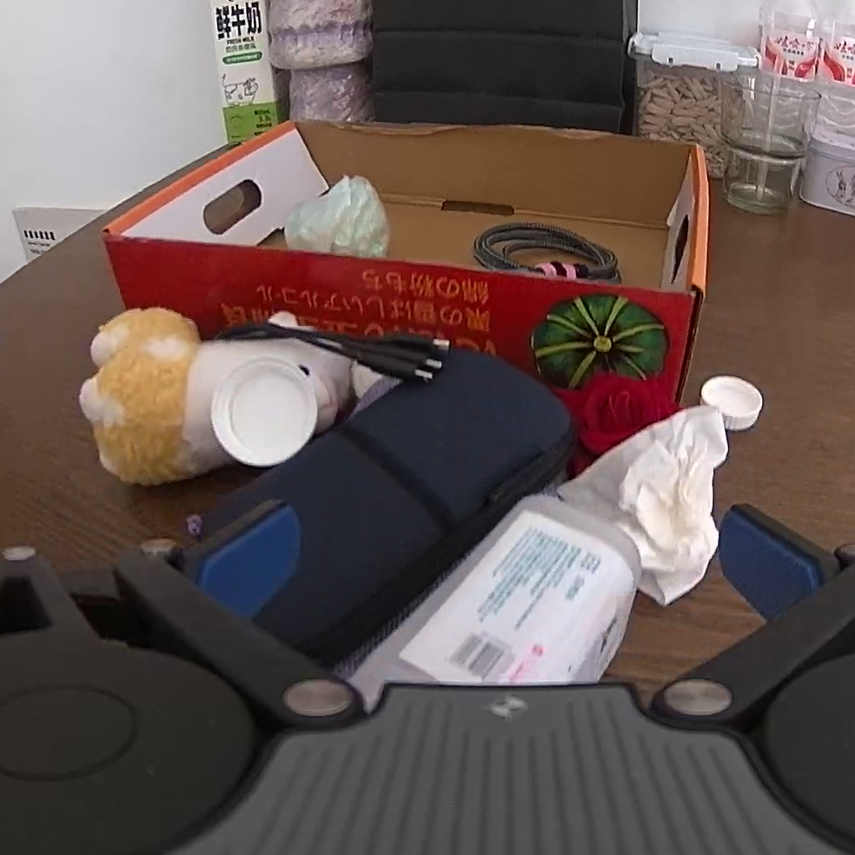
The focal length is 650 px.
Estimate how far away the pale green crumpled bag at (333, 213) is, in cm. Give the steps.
True size ≈ 6.1 cm
Edges: (292, 210), (387, 219)
Apparent size = √((387 − 292)² + (219 − 210)²) = 95 px
Distance from the camera = focal length × true size / apparent size = 650 × 6.1 / 95 = 41.7 cm
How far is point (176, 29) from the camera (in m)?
0.76
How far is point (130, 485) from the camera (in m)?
0.26
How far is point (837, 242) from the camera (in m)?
0.48
